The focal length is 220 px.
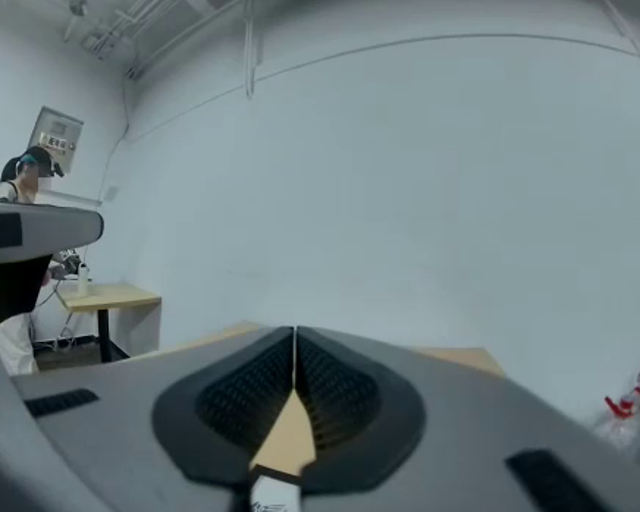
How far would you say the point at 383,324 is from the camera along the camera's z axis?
74.0cm

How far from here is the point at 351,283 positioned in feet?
2.548

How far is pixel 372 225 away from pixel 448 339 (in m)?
0.454

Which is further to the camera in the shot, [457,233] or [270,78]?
[270,78]

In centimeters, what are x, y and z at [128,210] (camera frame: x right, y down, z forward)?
(-142.4, -29.2, 128.1)

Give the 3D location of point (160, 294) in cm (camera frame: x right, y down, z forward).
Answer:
(-92.3, 25.6, 112.5)

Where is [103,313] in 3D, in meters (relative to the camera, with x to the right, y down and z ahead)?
(-1.278, 0.406, 0.988)

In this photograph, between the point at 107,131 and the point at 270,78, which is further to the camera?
the point at 107,131

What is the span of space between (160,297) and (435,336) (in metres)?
1.370

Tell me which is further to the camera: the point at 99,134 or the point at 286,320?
the point at 99,134

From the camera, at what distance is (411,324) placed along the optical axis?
2.336ft

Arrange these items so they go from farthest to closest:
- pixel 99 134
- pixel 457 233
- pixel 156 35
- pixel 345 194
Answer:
pixel 99 134 > pixel 156 35 > pixel 345 194 > pixel 457 233

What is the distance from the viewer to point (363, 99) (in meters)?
0.745

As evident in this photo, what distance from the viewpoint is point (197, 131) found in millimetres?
1039

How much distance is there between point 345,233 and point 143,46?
2317mm

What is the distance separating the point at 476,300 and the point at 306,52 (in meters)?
1.280

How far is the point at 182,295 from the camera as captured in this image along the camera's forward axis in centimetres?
105.7

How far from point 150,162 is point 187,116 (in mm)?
441

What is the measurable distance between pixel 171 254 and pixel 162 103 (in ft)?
3.966

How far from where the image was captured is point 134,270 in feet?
4.036

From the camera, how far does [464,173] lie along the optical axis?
2.129 feet

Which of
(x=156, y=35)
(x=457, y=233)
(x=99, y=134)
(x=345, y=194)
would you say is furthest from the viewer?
(x=99, y=134)

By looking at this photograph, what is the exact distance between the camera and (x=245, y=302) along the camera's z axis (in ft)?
3.021
